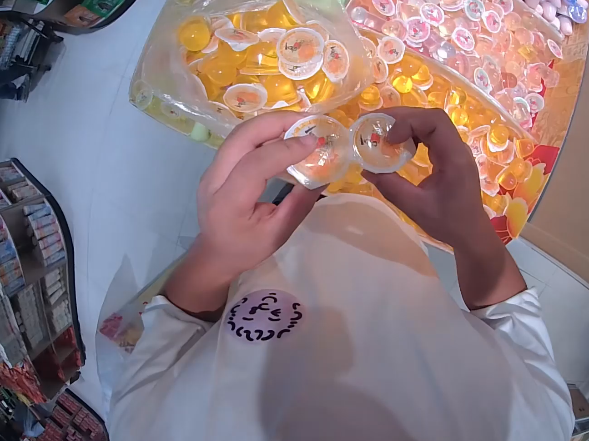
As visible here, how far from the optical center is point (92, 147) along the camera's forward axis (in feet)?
5.077

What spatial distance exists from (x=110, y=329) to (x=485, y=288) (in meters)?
1.092

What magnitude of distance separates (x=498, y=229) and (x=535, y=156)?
16.2cm

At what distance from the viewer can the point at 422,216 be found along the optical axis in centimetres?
20.5

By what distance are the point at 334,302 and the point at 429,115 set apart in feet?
0.604

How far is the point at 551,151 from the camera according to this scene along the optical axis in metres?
0.327

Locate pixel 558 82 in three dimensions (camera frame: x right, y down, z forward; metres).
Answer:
(0.527, -0.275, 0.320)

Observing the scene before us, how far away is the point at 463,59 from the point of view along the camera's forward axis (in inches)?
14.36

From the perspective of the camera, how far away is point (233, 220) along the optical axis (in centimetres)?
17.2

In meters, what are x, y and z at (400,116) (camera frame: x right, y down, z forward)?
(0.075, -0.075, 0.182)

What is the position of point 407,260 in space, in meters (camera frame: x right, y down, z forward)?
(0.132, 0.049, 0.311)

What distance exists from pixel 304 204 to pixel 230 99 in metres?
0.171

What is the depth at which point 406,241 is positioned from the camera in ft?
1.094

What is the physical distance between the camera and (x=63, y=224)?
174.9cm

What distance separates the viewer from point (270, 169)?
0.161 m

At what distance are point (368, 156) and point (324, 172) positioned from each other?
0.039 meters

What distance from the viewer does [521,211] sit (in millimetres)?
373

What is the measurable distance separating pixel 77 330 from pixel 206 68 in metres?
3.337
